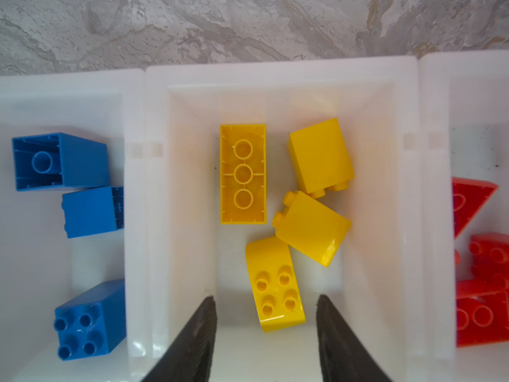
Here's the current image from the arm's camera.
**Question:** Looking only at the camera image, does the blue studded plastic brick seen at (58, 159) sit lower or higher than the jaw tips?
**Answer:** higher

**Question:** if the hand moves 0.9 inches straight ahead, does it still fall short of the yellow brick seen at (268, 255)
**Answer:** yes

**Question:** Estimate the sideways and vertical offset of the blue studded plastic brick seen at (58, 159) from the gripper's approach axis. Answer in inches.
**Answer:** left by 5.2 inches, up by 1.5 inches

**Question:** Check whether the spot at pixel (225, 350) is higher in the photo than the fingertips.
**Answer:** no

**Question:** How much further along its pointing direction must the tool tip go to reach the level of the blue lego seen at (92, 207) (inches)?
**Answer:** 3.0 inches

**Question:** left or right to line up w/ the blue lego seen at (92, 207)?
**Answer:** left

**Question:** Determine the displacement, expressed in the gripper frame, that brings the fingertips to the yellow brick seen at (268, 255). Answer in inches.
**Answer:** right by 0.2 inches, down by 0.8 inches, forward by 2.1 inches

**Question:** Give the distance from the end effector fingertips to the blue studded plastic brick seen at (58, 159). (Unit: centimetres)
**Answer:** 15.6 centimetres

